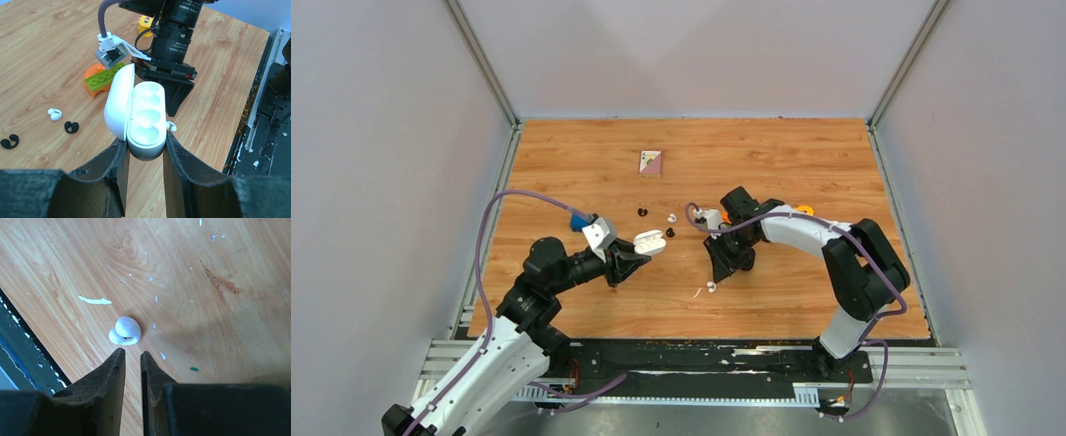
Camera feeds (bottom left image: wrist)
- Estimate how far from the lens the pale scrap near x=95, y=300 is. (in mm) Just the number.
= 175
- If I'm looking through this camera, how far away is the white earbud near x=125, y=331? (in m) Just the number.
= 0.158
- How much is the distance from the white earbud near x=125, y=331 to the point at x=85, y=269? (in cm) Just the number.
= 5.8
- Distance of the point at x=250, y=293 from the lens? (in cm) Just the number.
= 11.9
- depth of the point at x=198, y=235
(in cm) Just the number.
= 11.8
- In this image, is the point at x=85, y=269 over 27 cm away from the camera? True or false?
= False.
